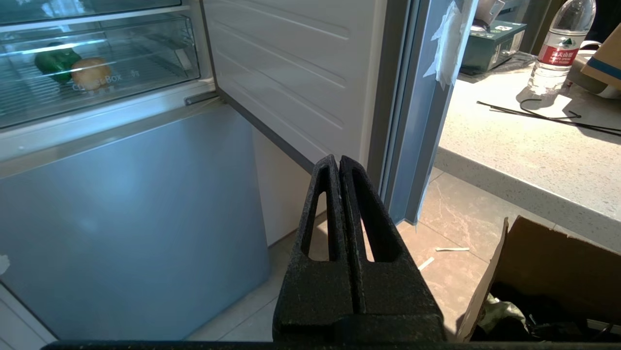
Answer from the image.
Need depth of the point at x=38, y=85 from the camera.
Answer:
Approximately 61.2 cm.
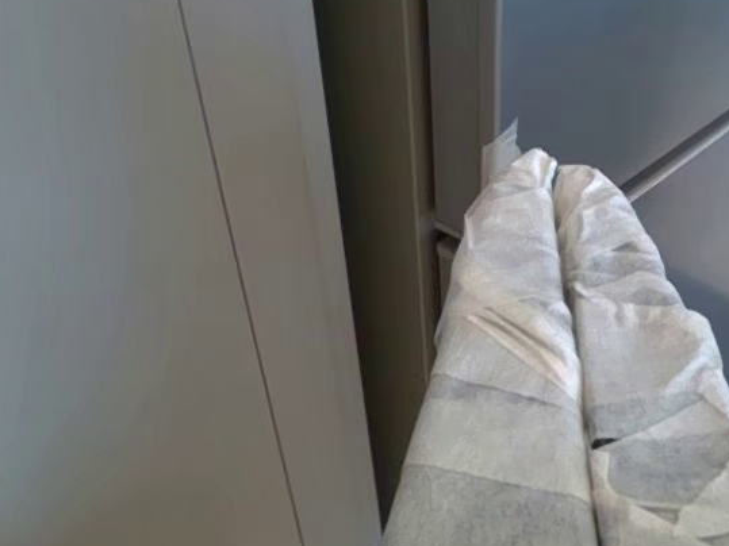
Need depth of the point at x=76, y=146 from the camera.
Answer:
Approximately 38.8 cm.
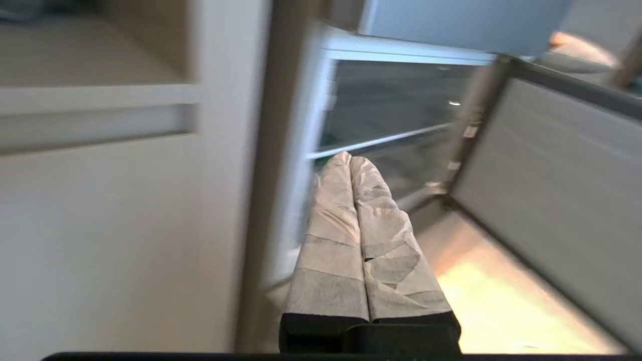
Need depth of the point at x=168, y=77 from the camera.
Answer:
Approximately 28.3 cm.
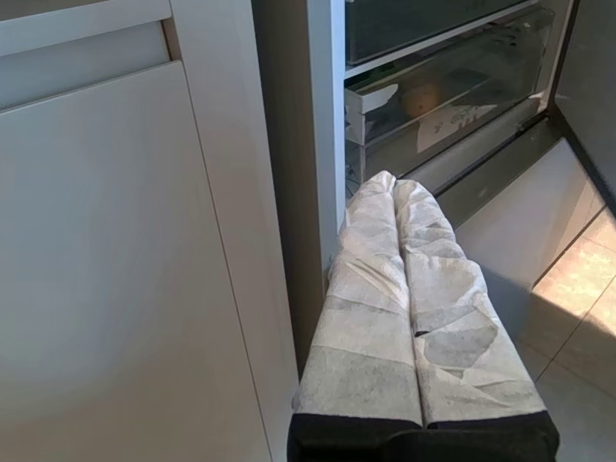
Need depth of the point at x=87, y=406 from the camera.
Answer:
Approximately 46.5 cm.
